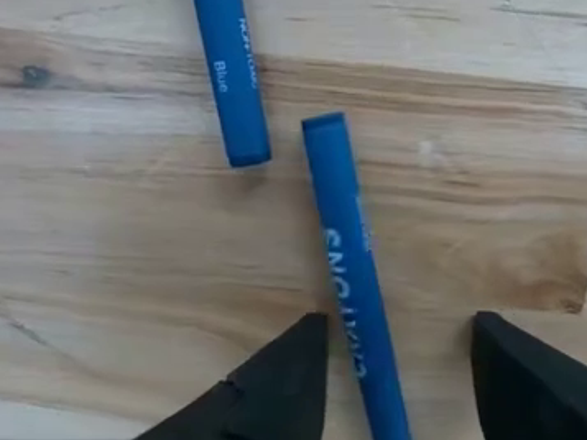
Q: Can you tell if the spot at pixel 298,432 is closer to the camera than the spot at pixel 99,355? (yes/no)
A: Yes.
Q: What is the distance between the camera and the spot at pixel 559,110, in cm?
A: About 8.7 centimeters.
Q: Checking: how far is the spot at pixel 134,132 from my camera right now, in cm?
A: About 9.9 centimeters.
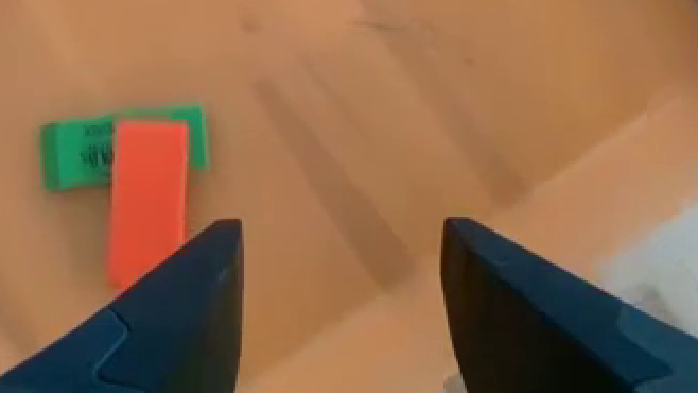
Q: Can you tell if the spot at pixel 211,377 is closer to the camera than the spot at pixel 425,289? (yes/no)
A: Yes.
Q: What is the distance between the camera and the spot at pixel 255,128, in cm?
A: About 21.0 centimeters.
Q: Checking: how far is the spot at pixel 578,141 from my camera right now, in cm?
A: About 22.3 centimeters.
